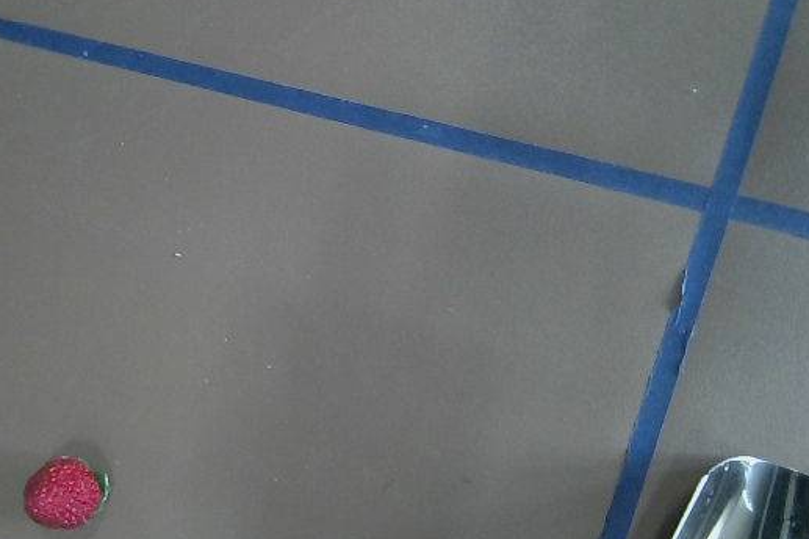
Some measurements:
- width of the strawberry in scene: 0.031 meters.
